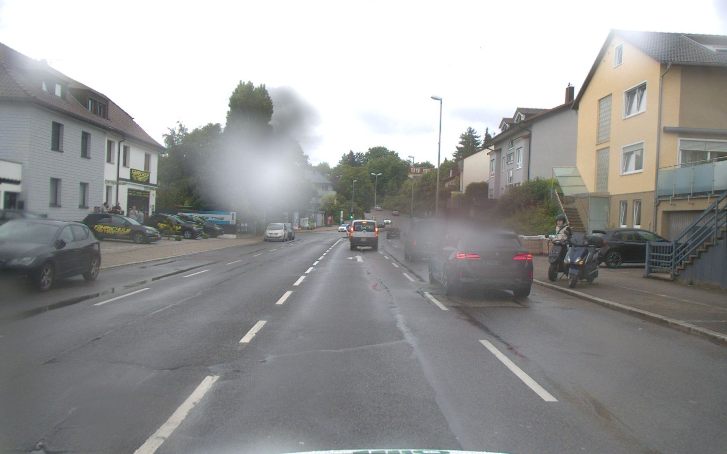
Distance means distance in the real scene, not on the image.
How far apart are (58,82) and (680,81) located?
3250cm

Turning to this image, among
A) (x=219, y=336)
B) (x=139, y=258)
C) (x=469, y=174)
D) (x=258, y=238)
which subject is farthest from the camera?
(x=469, y=174)

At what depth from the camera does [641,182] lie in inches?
1170

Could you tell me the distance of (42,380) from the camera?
606cm

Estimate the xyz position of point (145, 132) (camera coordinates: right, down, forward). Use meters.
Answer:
(-18.32, -7.07, 50.09)

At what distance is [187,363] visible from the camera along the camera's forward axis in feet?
22.3

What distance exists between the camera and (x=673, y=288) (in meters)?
14.4

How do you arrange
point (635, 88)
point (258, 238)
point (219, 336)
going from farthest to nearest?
point (258, 238) > point (635, 88) > point (219, 336)

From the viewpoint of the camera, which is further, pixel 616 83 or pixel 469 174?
pixel 469 174

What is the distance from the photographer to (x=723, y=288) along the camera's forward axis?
14.4 m

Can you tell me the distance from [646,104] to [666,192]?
4438 mm

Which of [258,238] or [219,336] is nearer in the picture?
[219,336]

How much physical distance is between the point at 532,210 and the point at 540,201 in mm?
980

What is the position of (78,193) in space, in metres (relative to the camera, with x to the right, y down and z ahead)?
(-16.72, -1.64, 35.08)

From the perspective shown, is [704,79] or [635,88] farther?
[635,88]

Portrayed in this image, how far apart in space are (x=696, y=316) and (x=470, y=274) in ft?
13.8

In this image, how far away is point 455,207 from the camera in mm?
61682

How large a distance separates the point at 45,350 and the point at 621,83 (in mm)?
31643

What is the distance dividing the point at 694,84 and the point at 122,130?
34.6 metres

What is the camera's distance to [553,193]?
38735mm

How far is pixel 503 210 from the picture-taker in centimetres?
3998

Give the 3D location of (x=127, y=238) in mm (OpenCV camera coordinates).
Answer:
(-13256, 775, 33478)

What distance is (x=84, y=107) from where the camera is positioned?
38.6m
